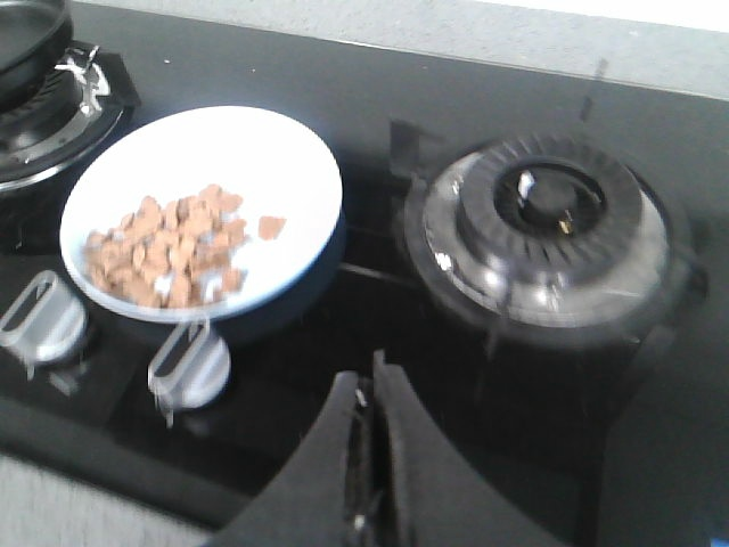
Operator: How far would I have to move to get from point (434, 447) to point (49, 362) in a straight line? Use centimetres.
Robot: 31.9 centimetres.
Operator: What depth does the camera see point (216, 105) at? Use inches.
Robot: 18.9 inches.
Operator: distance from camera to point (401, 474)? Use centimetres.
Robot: 7.6 centimetres.
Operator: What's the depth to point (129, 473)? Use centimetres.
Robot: 29.2 centimetres.
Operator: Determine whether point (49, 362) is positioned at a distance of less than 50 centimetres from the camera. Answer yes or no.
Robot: Yes.
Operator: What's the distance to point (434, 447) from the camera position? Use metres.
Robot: 0.082 metres.
